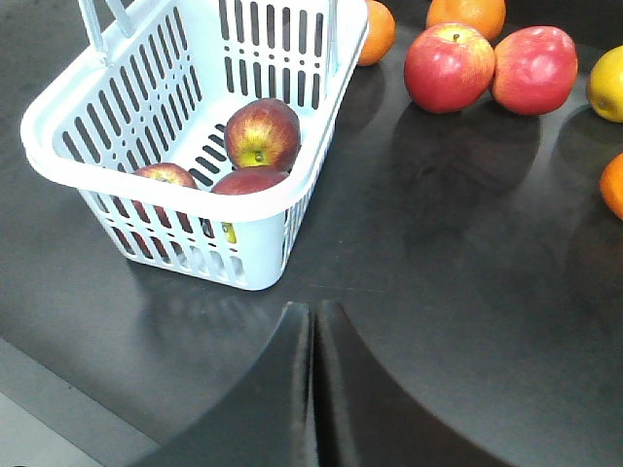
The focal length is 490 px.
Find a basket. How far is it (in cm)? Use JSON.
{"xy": [57, 166], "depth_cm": 30.0}
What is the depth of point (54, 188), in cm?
47.9
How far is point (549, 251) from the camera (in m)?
0.45
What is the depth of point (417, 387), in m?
0.37
